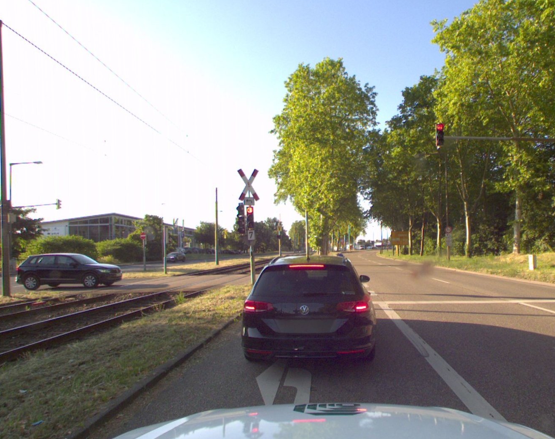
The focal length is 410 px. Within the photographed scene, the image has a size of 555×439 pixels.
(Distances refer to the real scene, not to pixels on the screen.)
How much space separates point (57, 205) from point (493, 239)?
46.1m

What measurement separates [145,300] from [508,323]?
37.6 feet

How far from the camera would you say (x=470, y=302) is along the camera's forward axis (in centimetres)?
1069

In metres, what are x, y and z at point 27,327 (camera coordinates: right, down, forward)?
(-5.24, 2.30, 9.21)

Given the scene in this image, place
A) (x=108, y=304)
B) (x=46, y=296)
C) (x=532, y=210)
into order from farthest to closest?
(x=532, y=210)
(x=46, y=296)
(x=108, y=304)

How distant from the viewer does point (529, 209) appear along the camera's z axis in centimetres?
3423

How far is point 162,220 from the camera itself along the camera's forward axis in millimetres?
77823

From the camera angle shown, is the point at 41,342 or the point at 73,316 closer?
the point at 41,342

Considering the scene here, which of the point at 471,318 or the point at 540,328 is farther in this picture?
the point at 471,318

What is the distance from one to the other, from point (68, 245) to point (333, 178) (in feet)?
112

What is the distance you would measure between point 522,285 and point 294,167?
98.0 feet

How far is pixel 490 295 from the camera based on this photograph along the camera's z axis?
40.6 ft

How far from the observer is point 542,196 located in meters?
33.1

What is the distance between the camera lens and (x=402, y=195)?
216 feet

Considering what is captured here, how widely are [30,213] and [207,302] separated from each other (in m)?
40.6

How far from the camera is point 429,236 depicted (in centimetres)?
7180

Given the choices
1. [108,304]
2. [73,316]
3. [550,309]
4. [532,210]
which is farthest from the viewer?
[532,210]

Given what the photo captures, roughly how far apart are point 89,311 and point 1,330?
2.04m

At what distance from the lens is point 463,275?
21.9 m

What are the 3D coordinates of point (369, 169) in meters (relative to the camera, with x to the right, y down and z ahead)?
(9.48, -4.91, 40.59)

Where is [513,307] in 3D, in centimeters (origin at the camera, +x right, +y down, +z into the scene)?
(598, 219, 958)

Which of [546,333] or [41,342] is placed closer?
[546,333]

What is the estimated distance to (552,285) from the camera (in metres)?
15.3
